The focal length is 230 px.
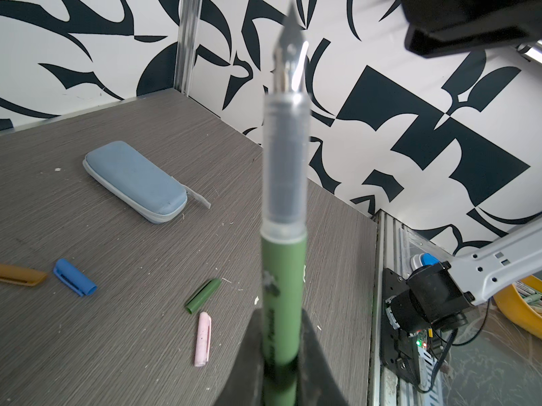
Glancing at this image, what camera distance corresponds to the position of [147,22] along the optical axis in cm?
53.8

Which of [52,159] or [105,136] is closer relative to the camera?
[52,159]

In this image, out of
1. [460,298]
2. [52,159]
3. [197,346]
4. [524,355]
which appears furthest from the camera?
[524,355]

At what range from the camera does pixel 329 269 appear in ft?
1.531

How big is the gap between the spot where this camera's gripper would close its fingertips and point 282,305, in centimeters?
4.5

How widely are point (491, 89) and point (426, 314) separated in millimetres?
453

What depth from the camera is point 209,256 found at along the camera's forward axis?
1.275 ft

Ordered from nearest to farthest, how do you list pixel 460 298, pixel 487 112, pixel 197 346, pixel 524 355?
pixel 197 346 < pixel 460 298 < pixel 487 112 < pixel 524 355

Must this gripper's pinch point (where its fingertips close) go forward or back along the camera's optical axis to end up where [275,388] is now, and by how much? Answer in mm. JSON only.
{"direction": "back", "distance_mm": 34}

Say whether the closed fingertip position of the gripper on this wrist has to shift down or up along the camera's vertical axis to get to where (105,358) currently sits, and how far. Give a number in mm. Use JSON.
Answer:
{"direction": "down", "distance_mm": 116}

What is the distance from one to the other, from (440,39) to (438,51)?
0.013 meters

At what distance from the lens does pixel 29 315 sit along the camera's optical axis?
0.872 ft

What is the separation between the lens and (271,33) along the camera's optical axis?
0.563m

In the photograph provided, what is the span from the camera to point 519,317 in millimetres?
561

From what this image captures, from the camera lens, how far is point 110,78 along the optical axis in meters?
0.533

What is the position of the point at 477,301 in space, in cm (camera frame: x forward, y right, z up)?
(32.5, 30.0, -13.4)

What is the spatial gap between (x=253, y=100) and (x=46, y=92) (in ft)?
1.491

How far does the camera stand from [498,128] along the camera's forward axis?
0.482 m

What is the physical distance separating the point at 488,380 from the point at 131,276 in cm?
66.9

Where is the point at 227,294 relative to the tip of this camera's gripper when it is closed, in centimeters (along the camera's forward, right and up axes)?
(26.4, -7.0, -8.6)

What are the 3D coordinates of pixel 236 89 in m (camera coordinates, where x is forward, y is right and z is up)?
(0.676, -0.104, 0.321)

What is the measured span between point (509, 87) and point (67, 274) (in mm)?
817

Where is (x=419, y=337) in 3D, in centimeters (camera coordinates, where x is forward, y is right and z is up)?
(44.1, 29.0, -24.4)

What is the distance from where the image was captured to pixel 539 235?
11.53 inches

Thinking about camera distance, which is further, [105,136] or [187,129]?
[187,129]

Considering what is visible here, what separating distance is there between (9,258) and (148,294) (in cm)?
16.5

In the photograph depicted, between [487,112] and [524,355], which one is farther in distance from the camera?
[524,355]
